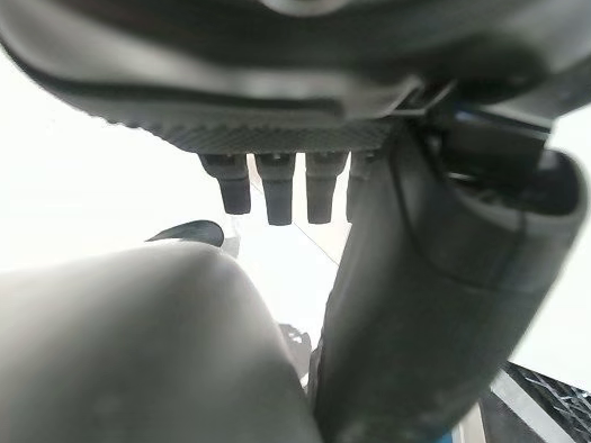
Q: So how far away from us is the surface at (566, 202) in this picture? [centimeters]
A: About 5.9 centimeters.
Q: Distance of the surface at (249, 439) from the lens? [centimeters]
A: About 7.2 centimeters.
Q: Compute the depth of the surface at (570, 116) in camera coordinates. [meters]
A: About 0.144 meters.
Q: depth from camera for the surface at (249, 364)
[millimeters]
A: About 85 millimeters.
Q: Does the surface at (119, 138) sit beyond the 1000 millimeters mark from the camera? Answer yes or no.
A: No.
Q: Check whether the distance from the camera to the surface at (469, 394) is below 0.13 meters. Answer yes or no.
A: Yes.
